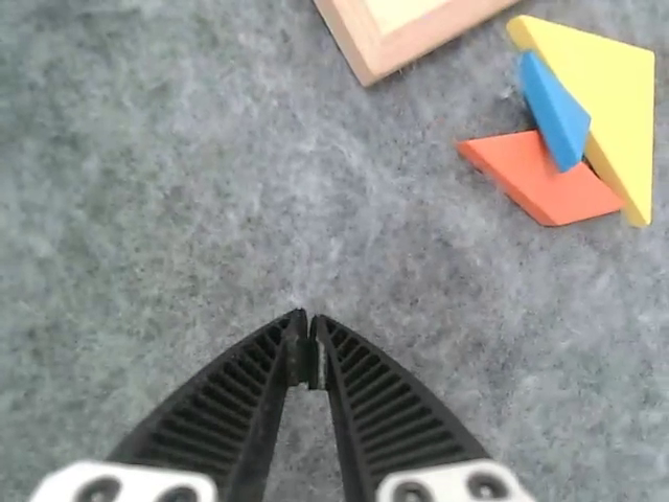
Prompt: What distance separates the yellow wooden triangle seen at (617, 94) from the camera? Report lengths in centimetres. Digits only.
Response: 18.0

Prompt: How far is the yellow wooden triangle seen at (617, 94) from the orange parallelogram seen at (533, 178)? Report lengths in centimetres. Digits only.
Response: 5.2

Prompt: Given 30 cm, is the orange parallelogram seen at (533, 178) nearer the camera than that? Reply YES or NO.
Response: YES

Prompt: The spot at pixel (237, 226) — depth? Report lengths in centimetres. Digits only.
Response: 13.4

